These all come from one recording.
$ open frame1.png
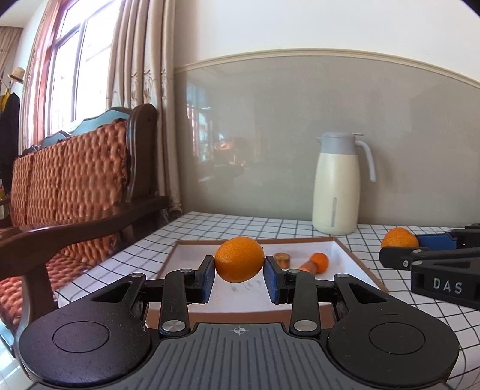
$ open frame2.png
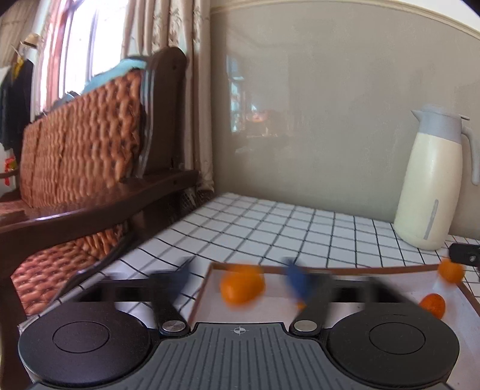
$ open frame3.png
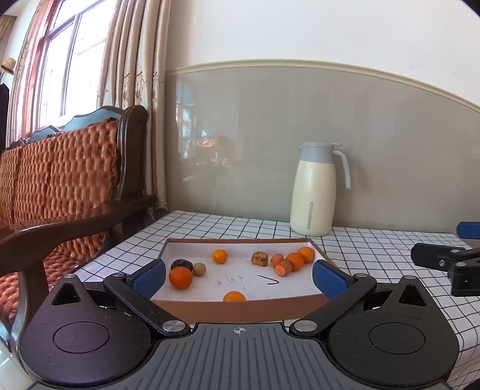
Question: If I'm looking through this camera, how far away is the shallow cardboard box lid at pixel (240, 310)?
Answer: I'd estimate 291 millimetres.

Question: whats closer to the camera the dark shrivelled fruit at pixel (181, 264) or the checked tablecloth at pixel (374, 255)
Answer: Pretty sure it's the dark shrivelled fruit.

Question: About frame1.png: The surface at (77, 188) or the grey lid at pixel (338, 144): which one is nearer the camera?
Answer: Going with the grey lid at pixel (338, 144).

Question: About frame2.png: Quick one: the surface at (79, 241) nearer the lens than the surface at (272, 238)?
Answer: No.

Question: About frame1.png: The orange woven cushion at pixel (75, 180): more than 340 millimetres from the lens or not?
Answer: Yes.

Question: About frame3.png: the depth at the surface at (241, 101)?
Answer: Roughly 728 millimetres.

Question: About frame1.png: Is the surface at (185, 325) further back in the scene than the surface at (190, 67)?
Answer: No.

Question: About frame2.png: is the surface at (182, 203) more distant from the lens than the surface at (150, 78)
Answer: Yes.

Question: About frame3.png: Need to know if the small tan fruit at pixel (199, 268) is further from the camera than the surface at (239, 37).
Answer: No.

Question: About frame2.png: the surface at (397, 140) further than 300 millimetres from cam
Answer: Yes.

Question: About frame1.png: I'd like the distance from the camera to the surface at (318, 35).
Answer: It's 567 millimetres away.

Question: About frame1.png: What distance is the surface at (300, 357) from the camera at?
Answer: 47 millimetres from the camera.

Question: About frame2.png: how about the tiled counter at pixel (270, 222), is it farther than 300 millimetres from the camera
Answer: Yes.

